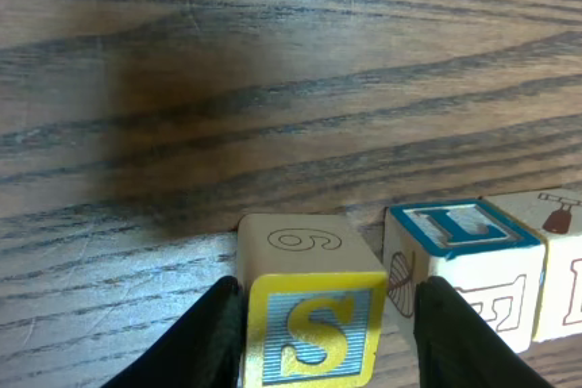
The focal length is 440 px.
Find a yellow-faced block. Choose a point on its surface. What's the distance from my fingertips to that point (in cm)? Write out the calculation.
Where the fingertips would meet: at (321, 301), depth ≈ 9.5 cm
Yellow-faced block: at (311, 271), depth ≈ 9.0 cm
Ahead = object depth - fingertip depth = 9.0 - 9.5 = -0.5 cm
Right of the fingertips ≈ -0.2 cm
Down from the fingertips ≈ -0.8 cm
Distance = √(ahead² + right² + down²) = √((-0.5)² + (-0.2)² + (-0.8)²) = 1.0 cm
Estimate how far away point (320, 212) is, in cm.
11.9
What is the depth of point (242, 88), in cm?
10.6
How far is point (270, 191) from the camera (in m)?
0.114
